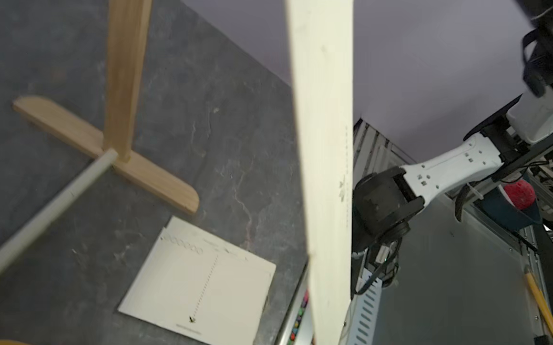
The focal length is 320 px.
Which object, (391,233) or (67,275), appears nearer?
(67,275)

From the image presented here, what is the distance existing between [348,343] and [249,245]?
0.181 metres

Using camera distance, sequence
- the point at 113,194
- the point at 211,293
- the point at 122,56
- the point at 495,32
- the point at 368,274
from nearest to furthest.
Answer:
the point at 122,56
the point at 211,293
the point at 113,194
the point at 368,274
the point at 495,32

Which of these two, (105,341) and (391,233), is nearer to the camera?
(105,341)

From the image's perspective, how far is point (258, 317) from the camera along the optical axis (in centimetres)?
37.8

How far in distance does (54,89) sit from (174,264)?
258 millimetres

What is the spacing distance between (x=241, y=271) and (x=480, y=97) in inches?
21.90

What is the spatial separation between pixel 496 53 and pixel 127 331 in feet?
2.237

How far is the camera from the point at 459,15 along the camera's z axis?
1.778ft

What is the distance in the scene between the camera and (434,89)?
632 millimetres

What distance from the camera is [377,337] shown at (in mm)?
430

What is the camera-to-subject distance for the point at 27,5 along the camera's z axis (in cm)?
49.8

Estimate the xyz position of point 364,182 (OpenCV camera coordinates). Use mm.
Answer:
(115, 13, 402)

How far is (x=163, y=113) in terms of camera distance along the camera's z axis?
0.494 meters

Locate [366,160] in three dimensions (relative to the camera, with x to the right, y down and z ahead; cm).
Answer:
(19.0, -2.2, 65.3)

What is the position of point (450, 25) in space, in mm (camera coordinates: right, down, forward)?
(311, -243, 556)

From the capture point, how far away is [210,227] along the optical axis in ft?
1.381

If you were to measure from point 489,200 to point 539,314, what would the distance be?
25.3cm

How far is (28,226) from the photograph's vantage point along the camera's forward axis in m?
0.325

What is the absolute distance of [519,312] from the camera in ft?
1.948

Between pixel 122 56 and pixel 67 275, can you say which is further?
pixel 67 275

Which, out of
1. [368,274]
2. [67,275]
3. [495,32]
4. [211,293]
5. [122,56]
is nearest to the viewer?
[122,56]

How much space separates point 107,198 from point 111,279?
0.296ft
